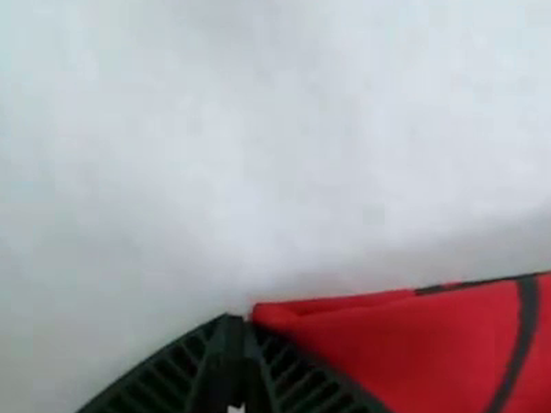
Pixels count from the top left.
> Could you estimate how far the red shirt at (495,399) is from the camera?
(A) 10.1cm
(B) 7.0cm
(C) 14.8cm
(C)
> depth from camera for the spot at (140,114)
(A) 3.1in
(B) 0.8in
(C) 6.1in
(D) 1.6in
(C)
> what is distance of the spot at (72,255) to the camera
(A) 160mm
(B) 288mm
(A)
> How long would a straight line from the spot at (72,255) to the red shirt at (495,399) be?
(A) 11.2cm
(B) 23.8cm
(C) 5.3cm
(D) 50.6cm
(A)
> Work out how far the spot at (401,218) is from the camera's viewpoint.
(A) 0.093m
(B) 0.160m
(B)
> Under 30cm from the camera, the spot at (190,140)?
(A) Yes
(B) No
(A)
